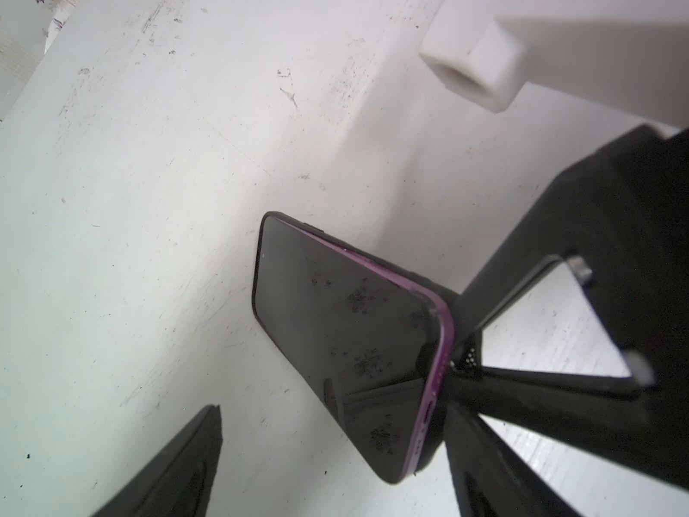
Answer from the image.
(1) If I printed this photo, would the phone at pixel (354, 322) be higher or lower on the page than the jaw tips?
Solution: Higher.
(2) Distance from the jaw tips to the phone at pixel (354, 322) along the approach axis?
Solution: 0.04 meters.
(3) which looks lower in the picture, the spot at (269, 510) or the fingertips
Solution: The spot at (269, 510).
